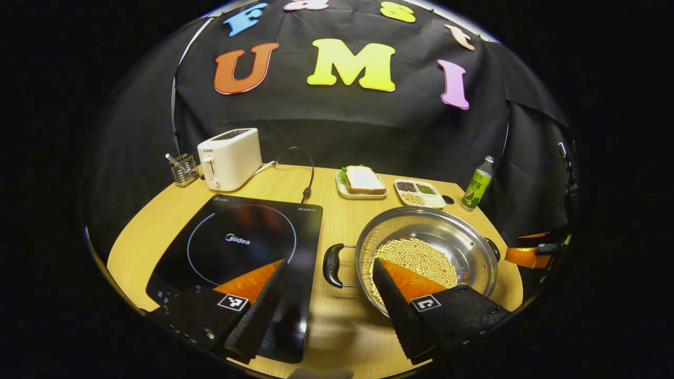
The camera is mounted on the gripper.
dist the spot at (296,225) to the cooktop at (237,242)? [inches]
roughly 4.3 inches
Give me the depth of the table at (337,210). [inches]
roughly 15.8 inches
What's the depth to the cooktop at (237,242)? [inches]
roughly 8.9 inches
